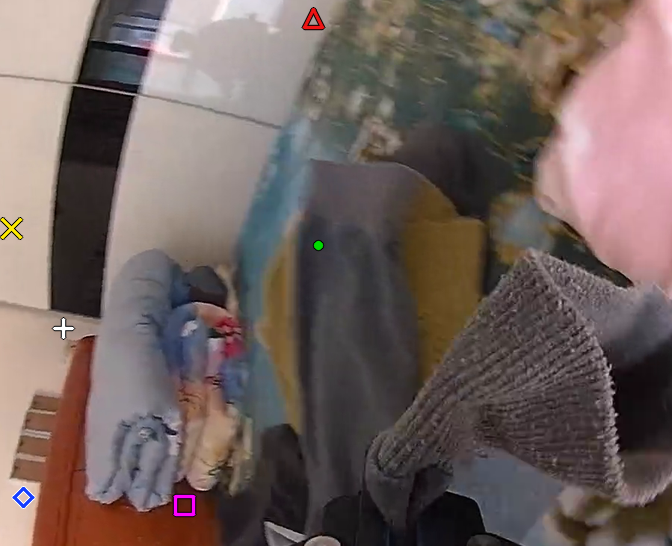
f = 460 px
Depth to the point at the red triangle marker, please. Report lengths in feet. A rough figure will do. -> 5 ft
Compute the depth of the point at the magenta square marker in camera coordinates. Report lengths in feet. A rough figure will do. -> 4 ft
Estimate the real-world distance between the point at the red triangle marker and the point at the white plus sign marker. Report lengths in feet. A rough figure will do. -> 6 ft
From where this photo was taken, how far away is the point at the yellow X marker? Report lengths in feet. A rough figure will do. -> 6 ft
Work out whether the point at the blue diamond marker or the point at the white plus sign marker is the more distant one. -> the point at the white plus sign marker
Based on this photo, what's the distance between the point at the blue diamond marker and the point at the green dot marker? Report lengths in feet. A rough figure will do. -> 5 ft
